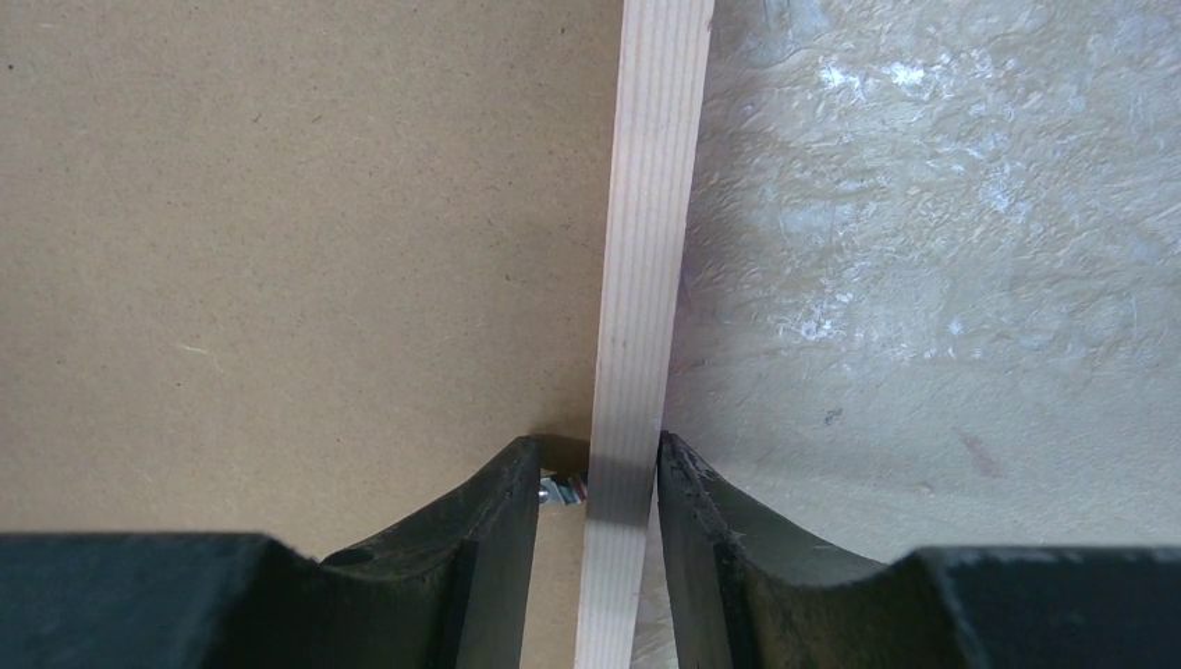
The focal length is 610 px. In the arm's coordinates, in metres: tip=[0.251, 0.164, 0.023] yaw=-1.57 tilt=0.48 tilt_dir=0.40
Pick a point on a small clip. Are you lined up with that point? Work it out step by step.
Small clip: at (561, 489)
Spot straight below the gripper: (594, 450)
Gap right in the image: about -0.009 m
Gap up in the image: about -0.016 m
Image right, in the arm's axes = (cos(yaw), sin(yaw)) = (cos(-1.57), sin(-1.57)) = (0.001, -1.000)
Image up, in the arm's axes = (-sin(yaw), cos(yaw)) = (1.000, 0.001)
Move = gap right * image right + gap up * image up = -0.009 * (0.001, -1.000) + (-0.016) * (1.000, 0.001) = (-0.016, 0.009) m
Goal = tip + move = (0.251, 0.164) + (-0.016, 0.009) = (0.235, 0.173) m
Length of the move = sqrt((-0.016)^2 + 0.009^2) = 0.018 m
Lined up (within 0.02 m)? 0.018 < 0.02, so yes
